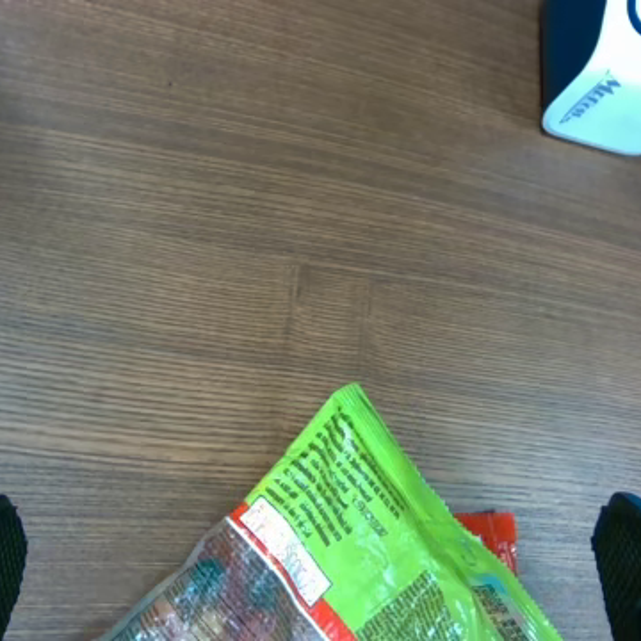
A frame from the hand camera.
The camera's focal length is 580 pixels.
Compute the depth of the red packet at pixel (492, 526) in camera coordinates. Reply in plain English.
Answer: 27.0 centimetres, roughly.
Compute the depth of the green packet at pixel (340, 559) in camera coordinates. Reply in plain English.
Answer: 22.6 centimetres, roughly.
What's the left-right and up-down distance between where the gripper is pointing and the green packet at pixel (340, 559)? Reply in plain English.
Answer: Go 1.1 centimetres right and 11.1 centimetres down.
